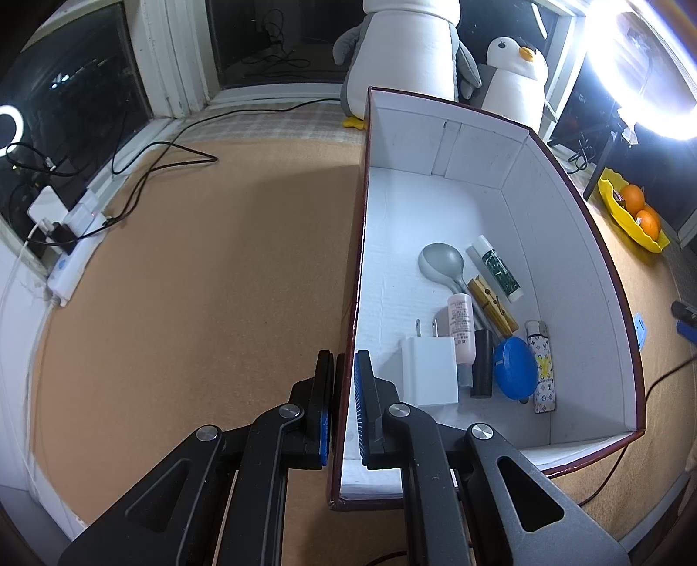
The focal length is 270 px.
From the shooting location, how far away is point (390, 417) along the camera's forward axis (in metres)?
0.07

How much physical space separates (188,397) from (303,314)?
0.374ft

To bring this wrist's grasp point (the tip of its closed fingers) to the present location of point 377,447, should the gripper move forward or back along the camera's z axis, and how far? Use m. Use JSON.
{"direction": "back", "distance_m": 0.063}

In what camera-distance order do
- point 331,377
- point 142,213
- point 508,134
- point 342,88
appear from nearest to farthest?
point 331,377 < point 508,134 < point 142,213 < point 342,88

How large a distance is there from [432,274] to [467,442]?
6.75 inches

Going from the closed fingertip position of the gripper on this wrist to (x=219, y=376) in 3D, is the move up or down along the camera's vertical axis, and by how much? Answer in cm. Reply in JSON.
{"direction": "down", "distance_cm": 3.0}

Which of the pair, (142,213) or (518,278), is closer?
(518,278)

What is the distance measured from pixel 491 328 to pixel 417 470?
17.8 cm

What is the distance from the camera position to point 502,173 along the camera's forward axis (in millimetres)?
271

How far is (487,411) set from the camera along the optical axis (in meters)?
0.17

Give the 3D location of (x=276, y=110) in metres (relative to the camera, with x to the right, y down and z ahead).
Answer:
(-0.116, -0.311, 0.380)

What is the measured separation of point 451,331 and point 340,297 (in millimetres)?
91

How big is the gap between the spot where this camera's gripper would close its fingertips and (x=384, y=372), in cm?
6.6

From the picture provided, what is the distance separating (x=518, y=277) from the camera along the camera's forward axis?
0.750 feet

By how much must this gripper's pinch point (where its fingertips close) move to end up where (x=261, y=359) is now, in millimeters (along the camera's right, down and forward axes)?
(-60, 17, 56)

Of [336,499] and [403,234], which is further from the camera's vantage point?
[403,234]

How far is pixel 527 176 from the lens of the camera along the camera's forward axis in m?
0.23

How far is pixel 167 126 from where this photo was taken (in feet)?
1.23

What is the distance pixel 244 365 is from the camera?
18.4 centimetres

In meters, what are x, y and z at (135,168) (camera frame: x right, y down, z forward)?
(-0.348, -0.203, 0.312)

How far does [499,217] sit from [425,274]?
141mm

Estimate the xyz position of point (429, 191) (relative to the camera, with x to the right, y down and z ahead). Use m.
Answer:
(0.098, -0.112, 0.279)

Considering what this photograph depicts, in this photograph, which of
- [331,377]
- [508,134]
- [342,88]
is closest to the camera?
[331,377]

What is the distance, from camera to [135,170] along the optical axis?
309mm

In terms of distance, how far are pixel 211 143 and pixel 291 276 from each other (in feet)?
0.97

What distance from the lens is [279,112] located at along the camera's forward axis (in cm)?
38.3

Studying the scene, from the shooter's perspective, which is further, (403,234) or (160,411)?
(403,234)
